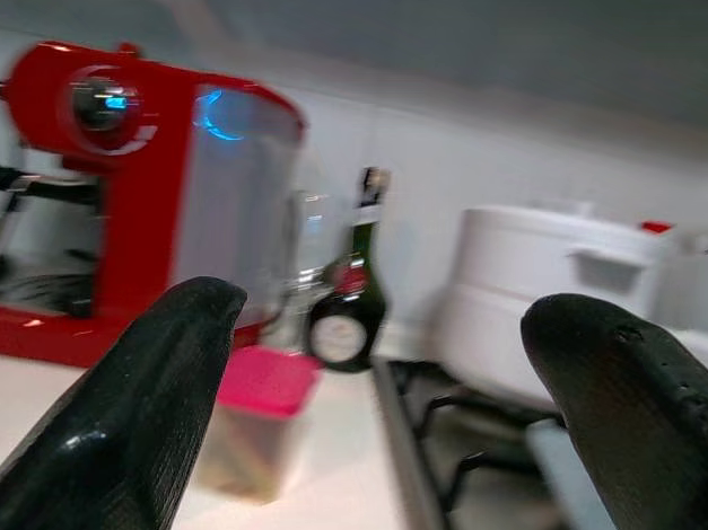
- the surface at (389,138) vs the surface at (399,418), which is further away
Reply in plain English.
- The surface at (389,138) is the more distant one.
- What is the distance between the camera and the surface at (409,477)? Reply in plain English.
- I'd estimate 31.2 centimeters.
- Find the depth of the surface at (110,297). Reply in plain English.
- Maybe 39.6 centimeters.
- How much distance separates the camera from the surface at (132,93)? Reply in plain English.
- 37.3 centimeters, roughly.
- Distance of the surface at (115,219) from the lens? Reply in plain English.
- Somewhere near 39.0 centimeters.
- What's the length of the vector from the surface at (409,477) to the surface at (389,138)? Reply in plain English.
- My estimate is 42.9 centimeters.
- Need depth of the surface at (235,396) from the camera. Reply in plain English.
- Roughly 25.6 centimeters.
